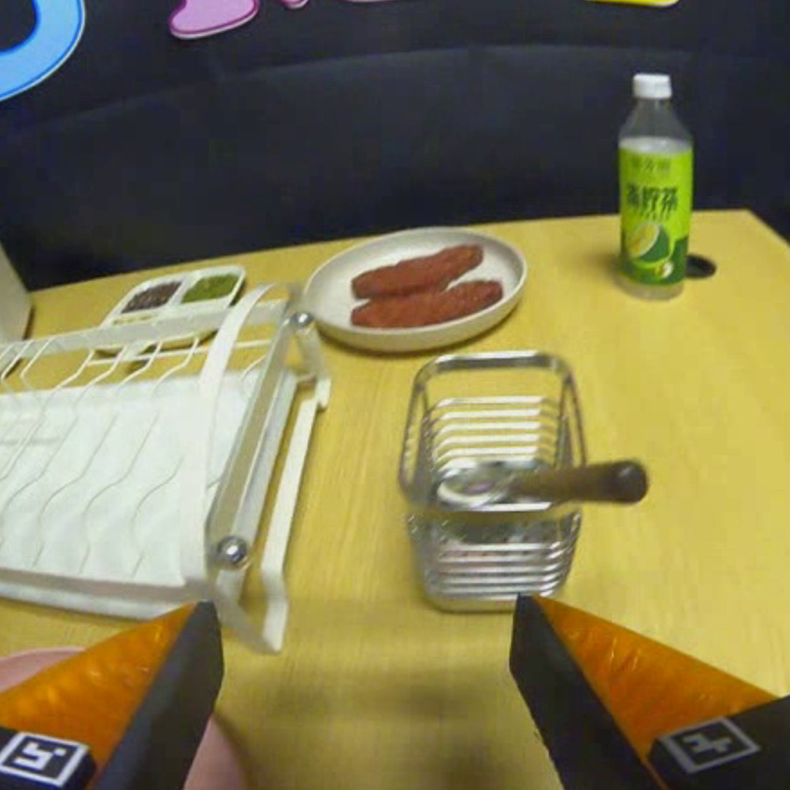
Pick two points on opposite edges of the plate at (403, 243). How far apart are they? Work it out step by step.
Physical span ≈ 19.6 cm
Edges: (305, 290), (520, 290)
Span in the image = 520 - 305 = 215 px
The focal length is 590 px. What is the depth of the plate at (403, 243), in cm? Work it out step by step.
Distance from the camera = focal length · physical span / span in the image = 590 · 19.6 / 215 = 53.8 cm
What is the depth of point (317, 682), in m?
0.24
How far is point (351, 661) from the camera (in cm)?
24.6
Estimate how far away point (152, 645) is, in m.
0.12
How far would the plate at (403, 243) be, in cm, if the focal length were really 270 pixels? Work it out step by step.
Distance from the camera = focal length · physical span / span in the image = 270 · 19.6 / 215 = 24.6 cm
